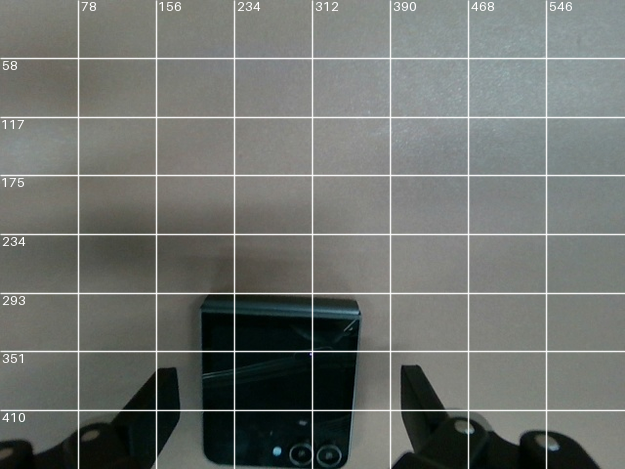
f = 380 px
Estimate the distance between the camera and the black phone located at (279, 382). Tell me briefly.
About 17.0 centimetres.
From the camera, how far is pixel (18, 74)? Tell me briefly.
Around 16.1 centimetres.
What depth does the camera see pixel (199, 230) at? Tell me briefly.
17.3 centimetres or so.
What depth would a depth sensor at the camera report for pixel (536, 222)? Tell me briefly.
I'd estimate 17.3 centimetres.
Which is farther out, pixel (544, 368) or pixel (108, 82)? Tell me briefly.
Pixel (544, 368) is more distant.
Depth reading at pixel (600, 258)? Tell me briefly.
17.7 centimetres.
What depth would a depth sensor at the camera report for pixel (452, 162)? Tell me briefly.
Looks like 16.9 centimetres.
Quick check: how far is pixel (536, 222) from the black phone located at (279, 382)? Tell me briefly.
About 13.9 centimetres apart.
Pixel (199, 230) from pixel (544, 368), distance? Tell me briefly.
~18.1 centimetres
